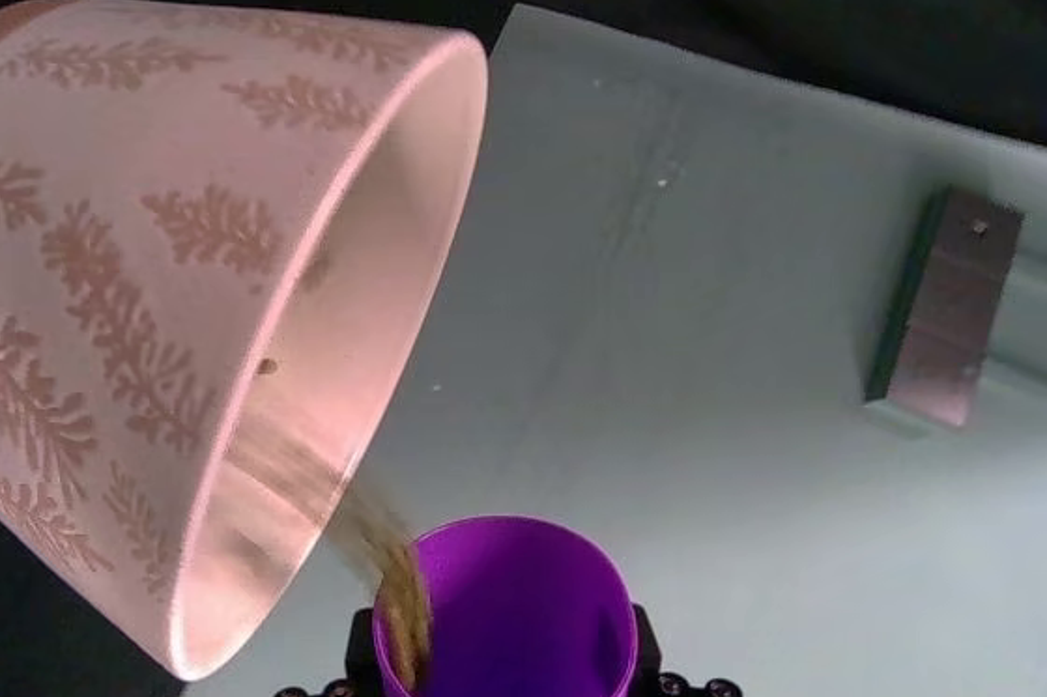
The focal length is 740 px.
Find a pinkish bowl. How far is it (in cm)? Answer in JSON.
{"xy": [133, 327], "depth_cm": 9.0}
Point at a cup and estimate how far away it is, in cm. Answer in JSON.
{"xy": [505, 656], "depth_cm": 16.6}
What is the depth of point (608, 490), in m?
0.773
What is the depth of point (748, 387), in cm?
79.6
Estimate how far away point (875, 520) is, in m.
0.768
